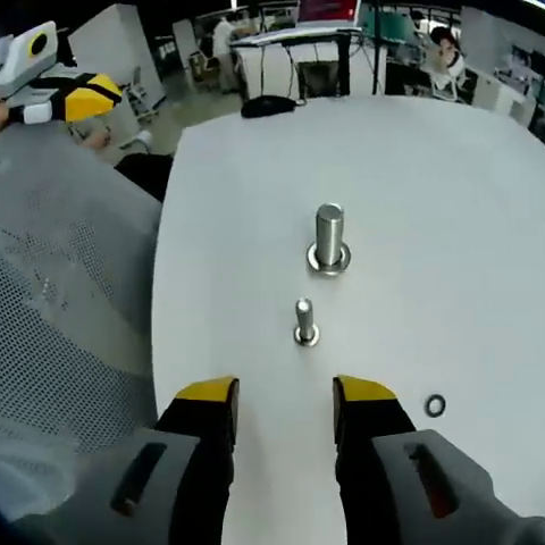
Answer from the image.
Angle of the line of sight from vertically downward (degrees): 33
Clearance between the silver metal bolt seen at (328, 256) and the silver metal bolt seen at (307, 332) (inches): 1.6
